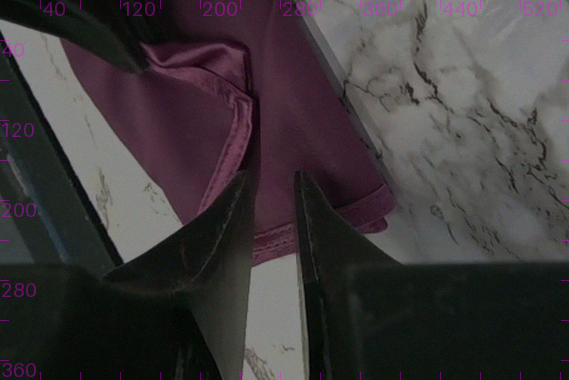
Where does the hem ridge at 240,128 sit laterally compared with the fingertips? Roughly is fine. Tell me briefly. About 13 mm to the left, I think.
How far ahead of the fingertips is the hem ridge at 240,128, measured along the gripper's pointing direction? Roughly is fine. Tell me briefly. About 29 mm along the axis.
